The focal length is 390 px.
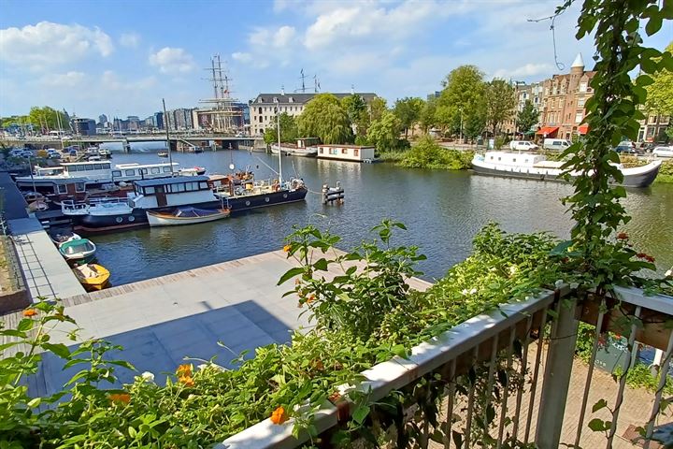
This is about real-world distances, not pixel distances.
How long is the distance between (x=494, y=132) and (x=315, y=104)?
804 inches

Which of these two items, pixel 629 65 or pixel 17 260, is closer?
pixel 629 65

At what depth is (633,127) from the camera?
1441 mm

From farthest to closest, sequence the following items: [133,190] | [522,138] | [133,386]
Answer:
[522,138] > [133,190] > [133,386]

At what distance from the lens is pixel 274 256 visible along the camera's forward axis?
9.83m

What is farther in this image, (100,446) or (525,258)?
(525,258)

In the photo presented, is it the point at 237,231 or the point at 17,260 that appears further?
the point at 237,231

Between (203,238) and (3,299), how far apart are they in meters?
8.43

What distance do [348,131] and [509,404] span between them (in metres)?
42.2

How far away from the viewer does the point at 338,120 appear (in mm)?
44188

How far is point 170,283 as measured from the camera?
27.3ft

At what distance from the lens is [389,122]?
39.3 metres

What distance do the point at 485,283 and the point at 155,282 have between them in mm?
8171

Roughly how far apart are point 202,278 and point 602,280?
8.24 m

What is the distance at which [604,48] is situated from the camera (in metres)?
1.47

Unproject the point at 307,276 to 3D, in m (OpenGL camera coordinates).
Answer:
(-0.09, -0.17, -1.27)

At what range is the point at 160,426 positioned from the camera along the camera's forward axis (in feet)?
2.82

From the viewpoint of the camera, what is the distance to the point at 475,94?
133 feet

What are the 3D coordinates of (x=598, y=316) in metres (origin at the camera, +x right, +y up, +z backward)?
(1.02, -0.36, -1.52)

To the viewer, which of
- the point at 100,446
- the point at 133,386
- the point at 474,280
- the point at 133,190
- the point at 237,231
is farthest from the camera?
the point at 133,190

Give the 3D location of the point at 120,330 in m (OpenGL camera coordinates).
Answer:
(-3.49, -1.71, -6.33)

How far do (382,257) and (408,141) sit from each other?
42.1 metres

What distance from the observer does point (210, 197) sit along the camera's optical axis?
61.4 feet
